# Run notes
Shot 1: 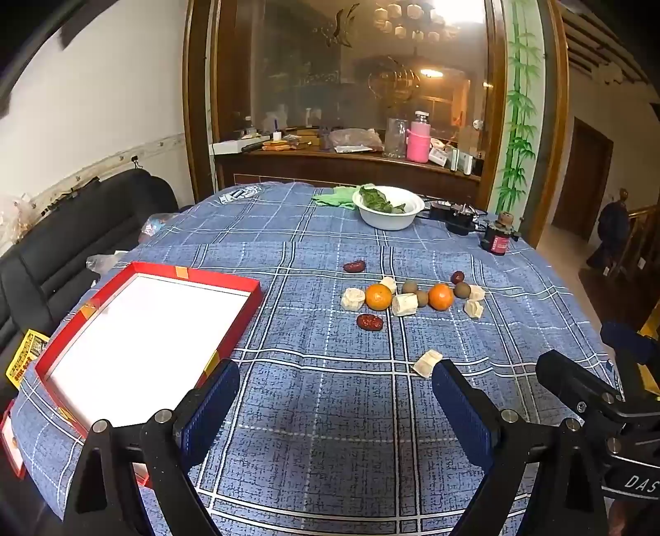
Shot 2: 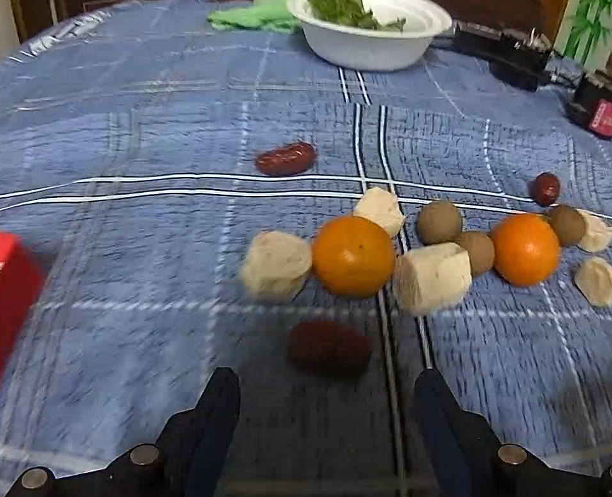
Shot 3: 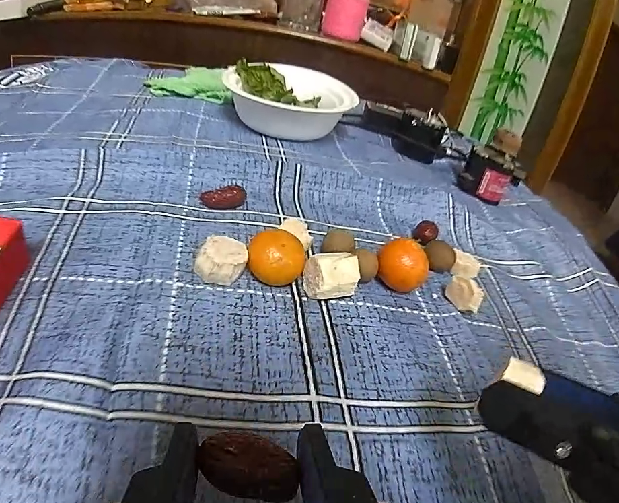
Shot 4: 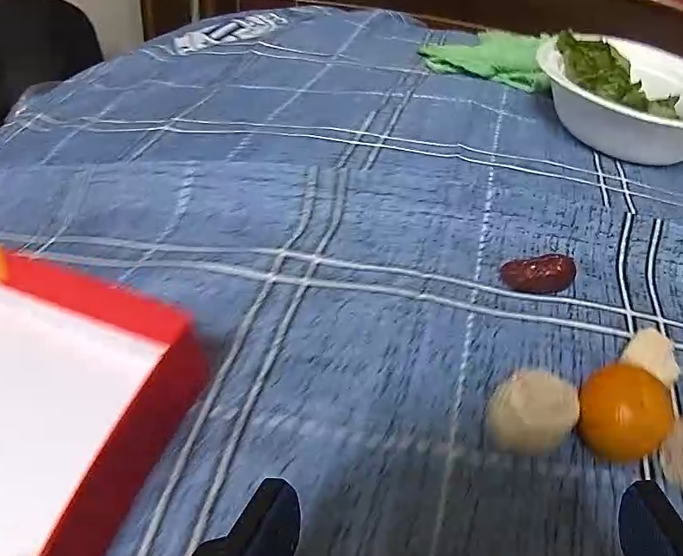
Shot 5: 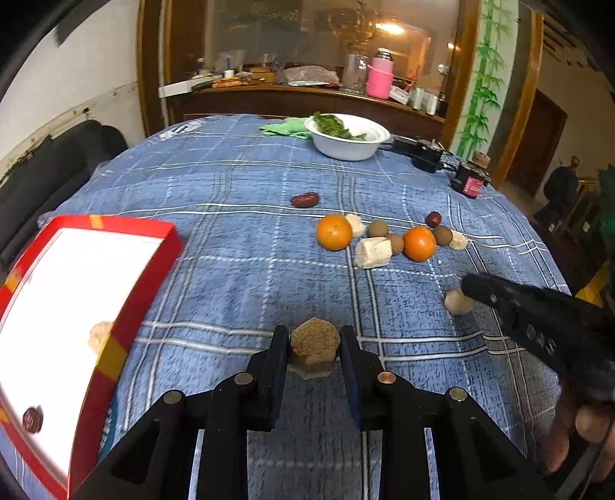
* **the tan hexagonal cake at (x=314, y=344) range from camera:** 4 inches
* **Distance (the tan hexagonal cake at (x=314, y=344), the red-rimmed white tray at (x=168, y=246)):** 6 inches
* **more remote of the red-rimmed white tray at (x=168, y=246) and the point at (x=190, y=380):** The red-rimmed white tray at (x=168, y=246)
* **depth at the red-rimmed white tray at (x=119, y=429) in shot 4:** 6 inches
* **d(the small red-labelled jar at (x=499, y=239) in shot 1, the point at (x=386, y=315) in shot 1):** 13 inches
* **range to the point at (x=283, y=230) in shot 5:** 9 inches
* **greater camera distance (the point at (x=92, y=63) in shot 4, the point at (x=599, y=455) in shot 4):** The point at (x=92, y=63) in shot 4
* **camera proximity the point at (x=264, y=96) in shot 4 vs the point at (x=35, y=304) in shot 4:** The point at (x=35, y=304) in shot 4
